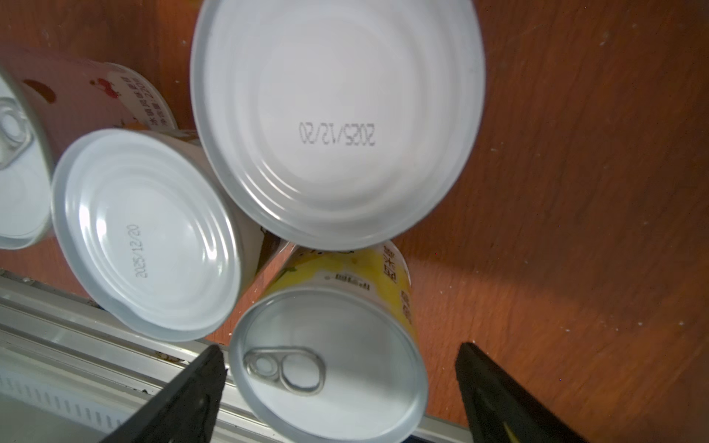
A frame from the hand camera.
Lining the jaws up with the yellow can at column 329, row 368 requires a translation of 0.1 inches left and 0.0 inches down.
